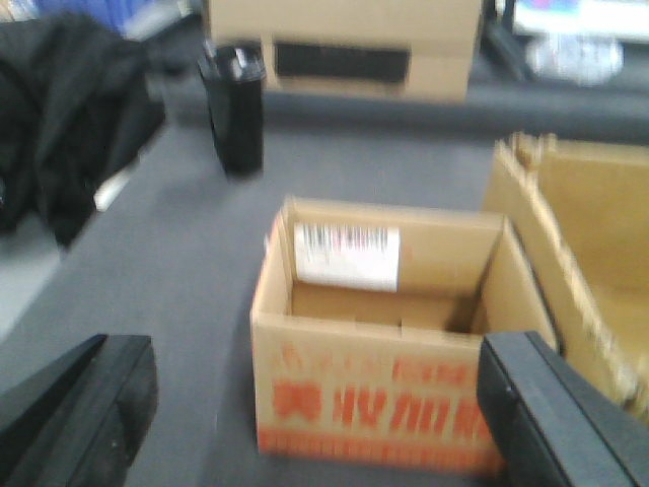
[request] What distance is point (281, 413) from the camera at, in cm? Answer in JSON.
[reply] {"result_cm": 38.7}
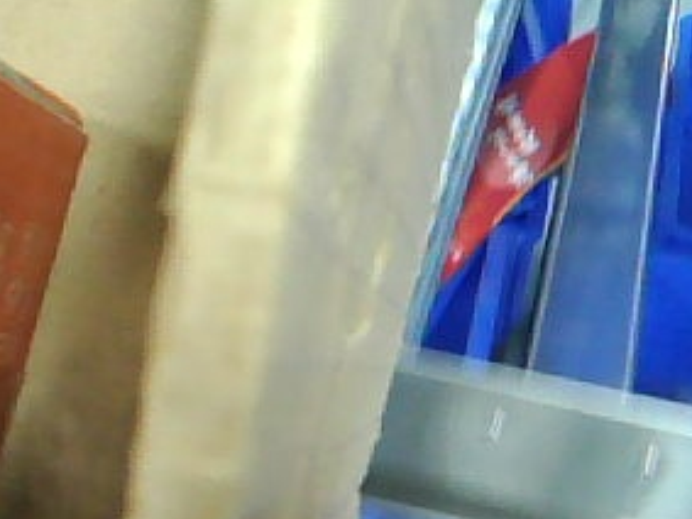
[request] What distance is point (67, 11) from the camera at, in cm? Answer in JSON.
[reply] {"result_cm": 27.6}
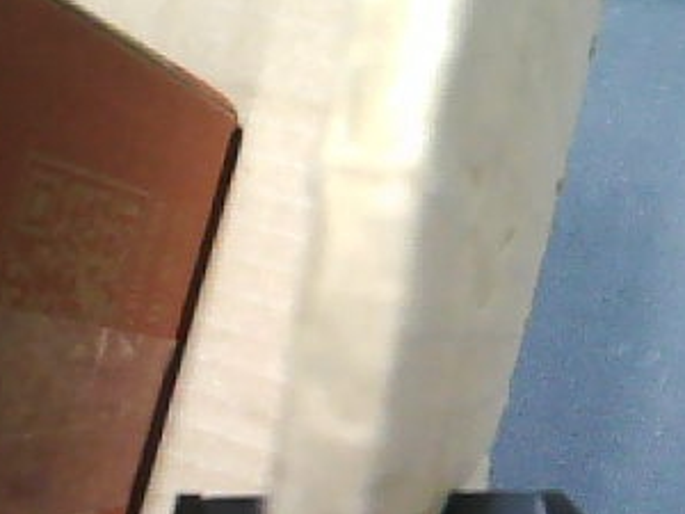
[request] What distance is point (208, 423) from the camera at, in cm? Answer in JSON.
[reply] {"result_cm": 26.4}
